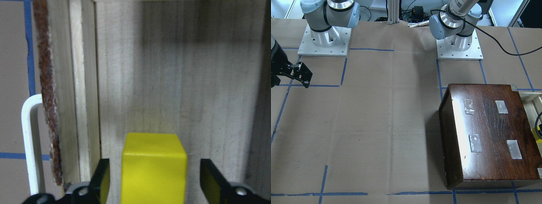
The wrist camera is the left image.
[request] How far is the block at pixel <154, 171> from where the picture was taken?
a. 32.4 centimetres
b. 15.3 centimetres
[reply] b.
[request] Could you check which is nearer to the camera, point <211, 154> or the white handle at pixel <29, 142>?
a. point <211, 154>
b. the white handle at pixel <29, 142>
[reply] b.
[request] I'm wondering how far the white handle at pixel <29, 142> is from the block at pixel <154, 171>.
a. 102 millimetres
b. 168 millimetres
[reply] a.
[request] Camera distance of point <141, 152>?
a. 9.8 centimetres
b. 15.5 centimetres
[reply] b.
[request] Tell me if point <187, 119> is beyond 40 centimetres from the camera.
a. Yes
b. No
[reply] b.
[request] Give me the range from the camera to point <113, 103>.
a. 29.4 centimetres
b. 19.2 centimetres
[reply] b.
